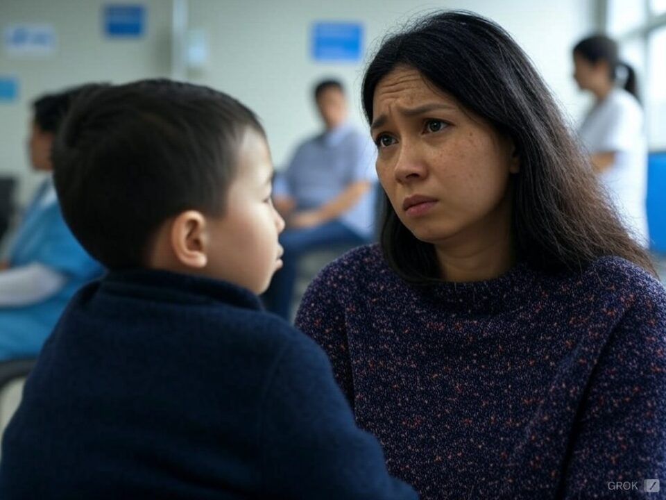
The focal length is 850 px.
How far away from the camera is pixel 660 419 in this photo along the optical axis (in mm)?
908

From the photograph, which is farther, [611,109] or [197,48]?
[197,48]

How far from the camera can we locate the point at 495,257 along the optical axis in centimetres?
114

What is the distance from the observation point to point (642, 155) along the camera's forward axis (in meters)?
3.40

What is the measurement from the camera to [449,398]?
41.1 inches

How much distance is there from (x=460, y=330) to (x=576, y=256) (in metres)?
0.17

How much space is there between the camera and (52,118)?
7.52 feet

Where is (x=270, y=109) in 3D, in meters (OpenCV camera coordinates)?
(-0.43, -0.96, 5.84)

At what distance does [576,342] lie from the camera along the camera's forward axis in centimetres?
98

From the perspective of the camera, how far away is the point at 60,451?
2.20 ft

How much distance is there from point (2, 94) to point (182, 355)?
18.7 ft

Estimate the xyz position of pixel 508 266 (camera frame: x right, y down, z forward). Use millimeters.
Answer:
(233, 22, 1130)

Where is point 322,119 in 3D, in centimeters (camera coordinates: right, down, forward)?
(-6, -77, 507)

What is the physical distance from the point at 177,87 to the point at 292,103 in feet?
17.0

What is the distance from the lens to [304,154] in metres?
4.71

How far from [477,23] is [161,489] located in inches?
27.9

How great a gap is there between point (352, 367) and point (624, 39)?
17.1 feet

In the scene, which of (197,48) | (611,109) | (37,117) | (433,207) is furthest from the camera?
(197,48)

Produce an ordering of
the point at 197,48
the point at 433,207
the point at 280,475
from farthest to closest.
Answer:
the point at 197,48
the point at 433,207
the point at 280,475

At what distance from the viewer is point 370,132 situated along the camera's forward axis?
3.88 ft

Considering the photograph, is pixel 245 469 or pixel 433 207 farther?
pixel 433 207

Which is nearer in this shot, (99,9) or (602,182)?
(602,182)

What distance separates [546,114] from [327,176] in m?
3.56
